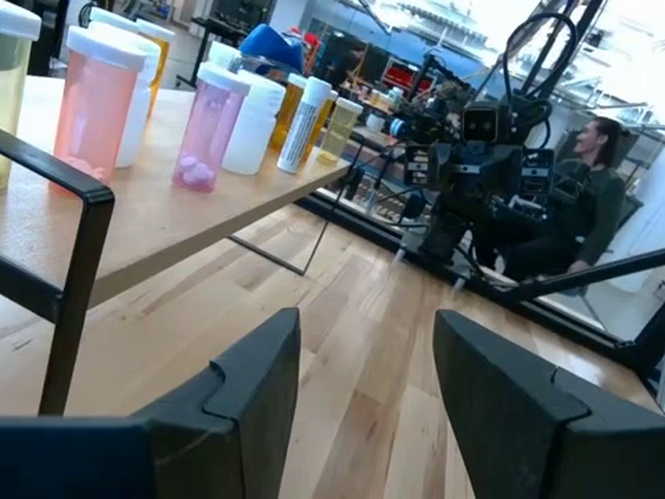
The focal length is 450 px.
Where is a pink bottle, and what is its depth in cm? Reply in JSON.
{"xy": [222, 90], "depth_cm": 21.5}
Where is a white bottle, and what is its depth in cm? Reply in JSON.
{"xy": [255, 124], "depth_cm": 28.9}
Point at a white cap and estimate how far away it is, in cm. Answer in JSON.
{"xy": [101, 47], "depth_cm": 15.3}
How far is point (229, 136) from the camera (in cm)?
23.6
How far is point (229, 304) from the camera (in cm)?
42.6
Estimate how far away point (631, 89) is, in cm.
335.0
